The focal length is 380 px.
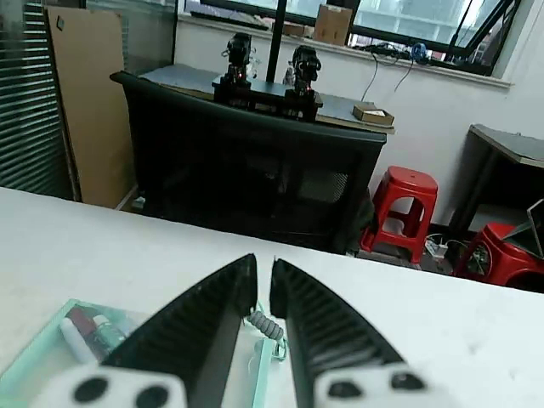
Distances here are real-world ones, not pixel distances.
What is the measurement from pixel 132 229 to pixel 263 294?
21.6 centimetres

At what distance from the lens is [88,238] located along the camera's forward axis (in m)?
0.51

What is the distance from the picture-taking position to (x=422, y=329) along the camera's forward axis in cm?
46.6

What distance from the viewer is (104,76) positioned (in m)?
1.18

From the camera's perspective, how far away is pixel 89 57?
109.5 centimetres

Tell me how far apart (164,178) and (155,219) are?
0.16 meters

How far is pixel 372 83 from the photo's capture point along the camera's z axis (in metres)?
1.75

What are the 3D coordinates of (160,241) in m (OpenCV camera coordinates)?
(-0.168, 0.052, 0.529)

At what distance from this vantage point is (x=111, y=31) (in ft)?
3.98

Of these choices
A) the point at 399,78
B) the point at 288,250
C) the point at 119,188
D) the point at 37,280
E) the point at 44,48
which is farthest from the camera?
the point at 399,78

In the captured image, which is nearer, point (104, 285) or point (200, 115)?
point (104, 285)

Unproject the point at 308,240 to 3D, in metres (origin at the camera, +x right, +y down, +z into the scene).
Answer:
(0.052, 0.071, 0.738)

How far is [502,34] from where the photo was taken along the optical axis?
1712mm

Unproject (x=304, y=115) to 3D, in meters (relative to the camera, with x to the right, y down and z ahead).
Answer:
(0.068, -0.265, 1.139)

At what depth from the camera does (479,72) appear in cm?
177.8

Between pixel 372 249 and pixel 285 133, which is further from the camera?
pixel 372 249

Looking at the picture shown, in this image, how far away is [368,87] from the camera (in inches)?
69.16

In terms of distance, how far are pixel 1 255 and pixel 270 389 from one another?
35.1 centimetres

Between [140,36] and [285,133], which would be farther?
[140,36]

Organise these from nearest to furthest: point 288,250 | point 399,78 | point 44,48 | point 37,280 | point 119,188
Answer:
1. point 37,280
2. point 288,250
3. point 44,48
4. point 119,188
5. point 399,78

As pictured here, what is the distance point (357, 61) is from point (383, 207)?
0.66m

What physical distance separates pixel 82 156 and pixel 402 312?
96.5 cm

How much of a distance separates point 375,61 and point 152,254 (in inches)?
59.61
